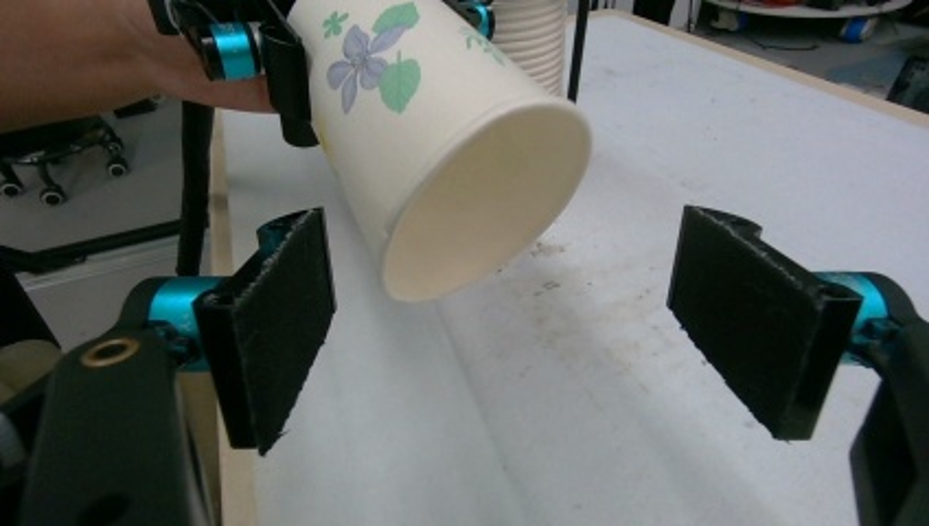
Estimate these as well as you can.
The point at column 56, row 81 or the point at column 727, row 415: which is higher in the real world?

The point at column 56, row 81.

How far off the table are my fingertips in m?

0.107 m.

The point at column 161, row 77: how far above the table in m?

0.107 m.

